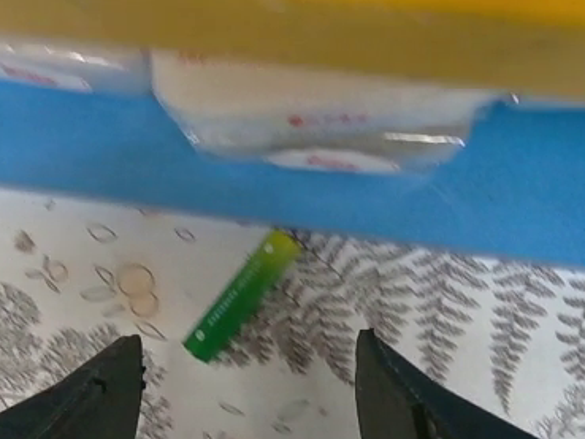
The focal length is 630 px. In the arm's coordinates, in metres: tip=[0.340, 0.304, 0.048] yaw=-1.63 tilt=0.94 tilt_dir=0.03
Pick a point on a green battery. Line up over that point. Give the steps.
Green battery: pixel (233, 306)
Where the gripper would land: (263, 346)
Error right in the image: about -0.009 m
Error up in the image: about 0.012 m
Image right, in the arm's axes = (cos(yaw), sin(yaw)) = (cos(-1.63), sin(-1.63)) = (-0.059, -0.998)
Image up, in the arm's axes = (-sin(yaw), cos(yaw)) = (0.998, -0.059)
Move = error right * image right + error up * image up = -0.009 * (-0.059, -0.998) + 0.012 * (0.998, -0.059) = (0.013, 0.008) m
Target = tip + move = (0.340, 0.304) + (0.013, 0.008) = (0.353, 0.312) m
Length of the move = sqrt(0.013^2 + 0.008^2) = 0.015 m
Lined up before moving (within 0.02 m)? 0.015 < 0.02, so yes
